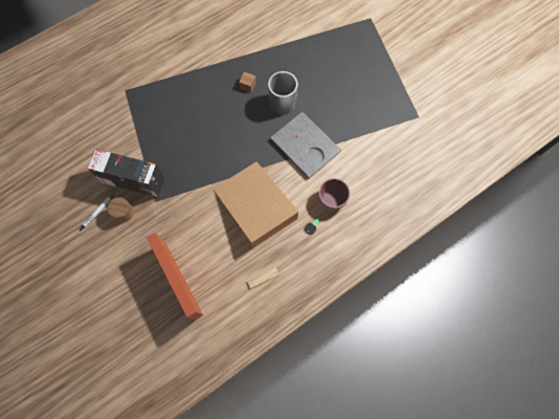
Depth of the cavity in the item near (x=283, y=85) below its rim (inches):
3.2
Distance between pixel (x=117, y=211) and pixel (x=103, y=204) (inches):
2.4
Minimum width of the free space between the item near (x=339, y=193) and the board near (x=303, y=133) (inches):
1.5
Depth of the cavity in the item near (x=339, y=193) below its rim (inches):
1.8
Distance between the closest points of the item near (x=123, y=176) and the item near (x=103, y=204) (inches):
0.7
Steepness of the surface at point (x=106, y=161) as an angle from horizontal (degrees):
0
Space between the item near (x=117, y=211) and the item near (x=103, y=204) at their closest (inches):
0.8
